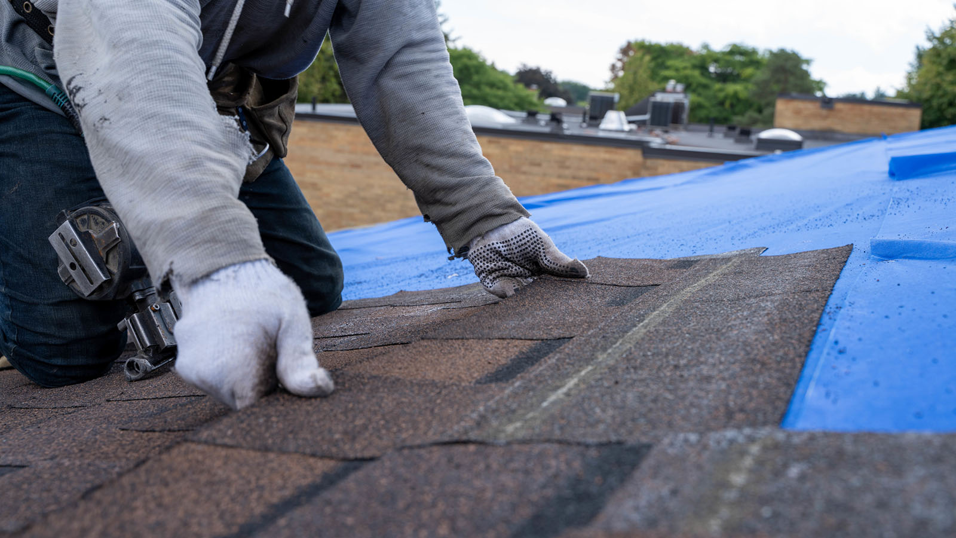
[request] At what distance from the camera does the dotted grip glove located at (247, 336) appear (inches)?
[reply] 36.8
